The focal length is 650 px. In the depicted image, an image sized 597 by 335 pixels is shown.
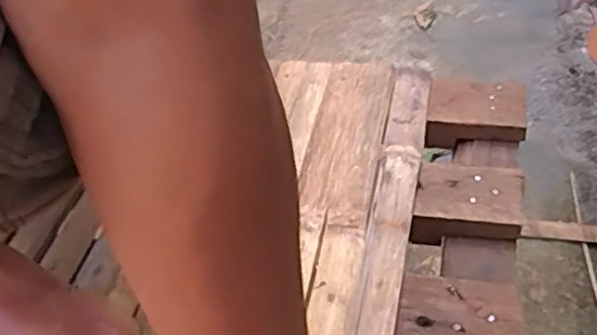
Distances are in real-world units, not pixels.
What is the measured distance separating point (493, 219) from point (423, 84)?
153mm

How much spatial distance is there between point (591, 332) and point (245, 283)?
2.516 feet

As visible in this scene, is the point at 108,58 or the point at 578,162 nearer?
the point at 108,58

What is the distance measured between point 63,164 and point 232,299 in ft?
0.249

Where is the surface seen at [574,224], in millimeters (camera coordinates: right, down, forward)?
(424, 88, 955)

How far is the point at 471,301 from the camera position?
42.8 centimetres

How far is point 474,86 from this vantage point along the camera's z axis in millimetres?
571

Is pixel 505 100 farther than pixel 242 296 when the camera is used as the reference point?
Yes

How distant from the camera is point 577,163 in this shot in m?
1.076

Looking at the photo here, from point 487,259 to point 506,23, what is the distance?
38.79 inches

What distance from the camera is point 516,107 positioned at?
1.788ft

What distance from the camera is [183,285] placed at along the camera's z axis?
0.774 ft

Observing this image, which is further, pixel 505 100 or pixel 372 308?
pixel 505 100

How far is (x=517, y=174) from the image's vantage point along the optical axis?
0.500 meters

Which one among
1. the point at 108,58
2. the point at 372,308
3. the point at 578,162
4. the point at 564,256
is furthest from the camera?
the point at 578,162

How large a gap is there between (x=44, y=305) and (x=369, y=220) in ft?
0.725

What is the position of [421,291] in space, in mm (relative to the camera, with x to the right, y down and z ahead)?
(85, 85, 438)

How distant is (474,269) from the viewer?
1.563ft

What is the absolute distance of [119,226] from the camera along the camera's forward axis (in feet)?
0.774

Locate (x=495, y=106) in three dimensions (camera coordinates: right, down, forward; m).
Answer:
(0.171, -0.053, 0.545)

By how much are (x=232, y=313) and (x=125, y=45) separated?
4.08 inches

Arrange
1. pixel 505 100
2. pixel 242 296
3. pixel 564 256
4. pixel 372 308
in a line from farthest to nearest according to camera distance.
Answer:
1. pixel 564 256
2. pixel 505 100
3. pixel 372 308
4. pixel 242 296

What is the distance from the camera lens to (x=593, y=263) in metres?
0.920
